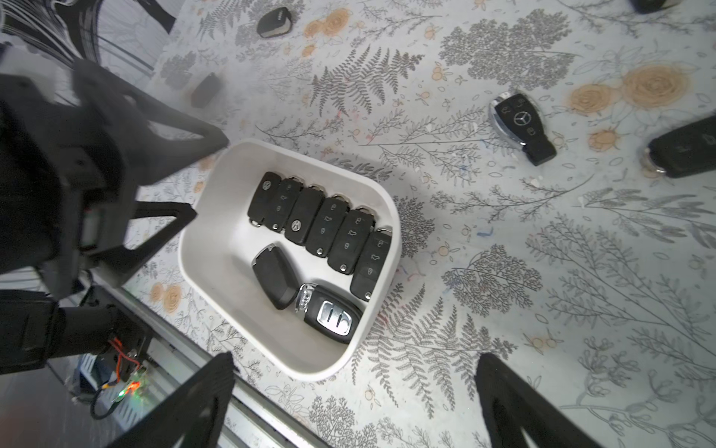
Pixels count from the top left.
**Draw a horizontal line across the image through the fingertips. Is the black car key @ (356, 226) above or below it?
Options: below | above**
above

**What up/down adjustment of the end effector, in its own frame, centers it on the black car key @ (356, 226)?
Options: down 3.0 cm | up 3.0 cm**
down 3.0 cm

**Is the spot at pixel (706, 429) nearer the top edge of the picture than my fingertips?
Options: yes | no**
no

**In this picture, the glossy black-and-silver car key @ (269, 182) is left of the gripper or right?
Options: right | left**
left

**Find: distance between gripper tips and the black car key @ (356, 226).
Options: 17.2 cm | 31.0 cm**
17.2 cm

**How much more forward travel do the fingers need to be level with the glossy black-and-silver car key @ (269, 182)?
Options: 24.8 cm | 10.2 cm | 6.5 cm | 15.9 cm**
24.8 cm

